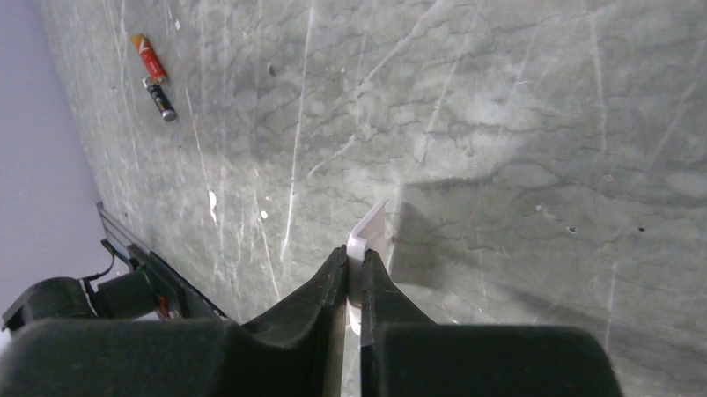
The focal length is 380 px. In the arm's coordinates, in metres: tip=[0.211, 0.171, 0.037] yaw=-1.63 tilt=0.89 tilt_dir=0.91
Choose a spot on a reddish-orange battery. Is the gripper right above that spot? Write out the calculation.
Reddish-orange battery: pixel (140, 40)
Spot straight below the gripper: (402, 235)
Error right in the picture ~ -0.263 m
Error up in the picture ~ 0.080 m
Picture right, in the arm's axes = (cos(yaw), sin(yaw)) = (cos(-1.63), sin(-1.63)) = (-0.059, -0.998)
Picture up, in the arm's axes = (-sin(yaw), cos(yaw)) = (0.998, -0.059)
Move = error right * picture right + error up * picture up = -0.263 * (-0.059, -0.998) + 0.080 * (0.998, -0.059) = (0.095, 0.258) m
Goal = tip + move = (0.211, 0.171) + (0.095, 0.258) = (0.306, 0.429) m
Length of the move = sqrt(0.095**2 + 0.258**2) = 0.275 m
Lined up (within 0.02 m)? 0.275 >= 0.02, so no
